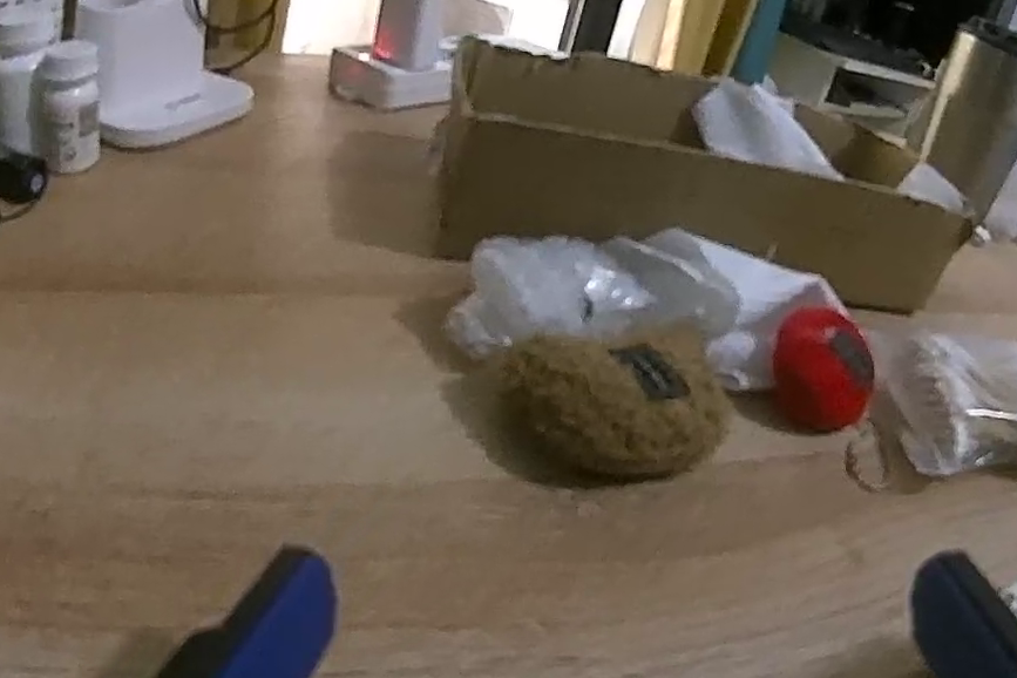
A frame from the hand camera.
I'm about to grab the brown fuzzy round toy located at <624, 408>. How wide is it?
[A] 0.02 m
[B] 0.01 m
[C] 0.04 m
C
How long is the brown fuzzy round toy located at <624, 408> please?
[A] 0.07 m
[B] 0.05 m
A
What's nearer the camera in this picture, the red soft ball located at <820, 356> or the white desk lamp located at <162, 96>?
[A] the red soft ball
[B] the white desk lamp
A
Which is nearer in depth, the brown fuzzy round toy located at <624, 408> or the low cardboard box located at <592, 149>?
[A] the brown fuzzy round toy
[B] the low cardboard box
A
